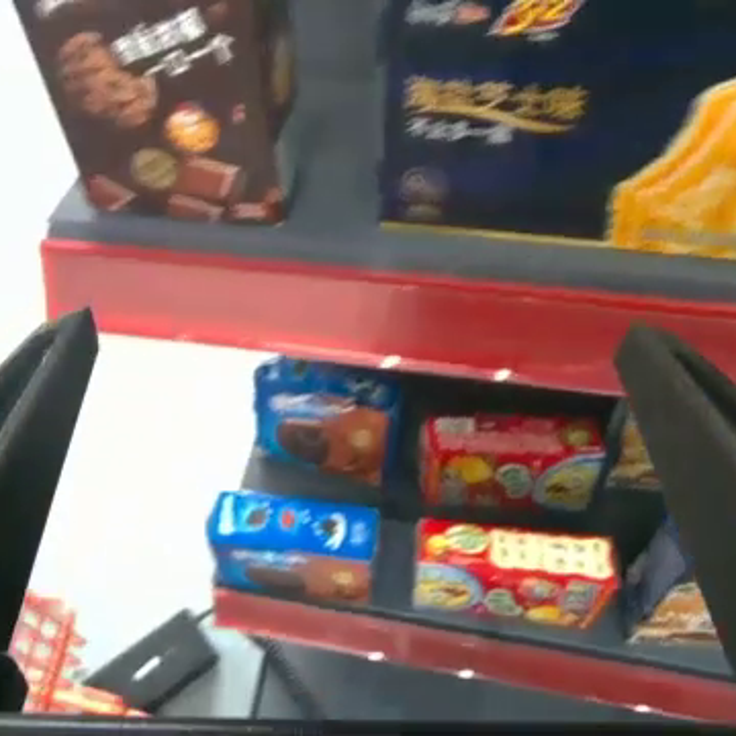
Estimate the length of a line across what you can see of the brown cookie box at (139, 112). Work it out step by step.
Actual size ≈ 8.8 cm
Edge pixels: (56, 112), (283, 112)
Size in pixels = 283 − 56 = 227 px
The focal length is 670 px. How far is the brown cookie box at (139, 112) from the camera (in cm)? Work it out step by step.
Distance = focal length × actual size / size in pixels = 670 × 8.8 / 227 = 26.0 cm
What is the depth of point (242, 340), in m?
0.287
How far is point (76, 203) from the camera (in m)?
0.298
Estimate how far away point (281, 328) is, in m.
0.277
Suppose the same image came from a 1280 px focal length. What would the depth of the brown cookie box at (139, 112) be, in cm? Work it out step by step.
Distance = focal length × actual size / size in pixels = 1280 × 8.8 / 227 = 49.6 cm
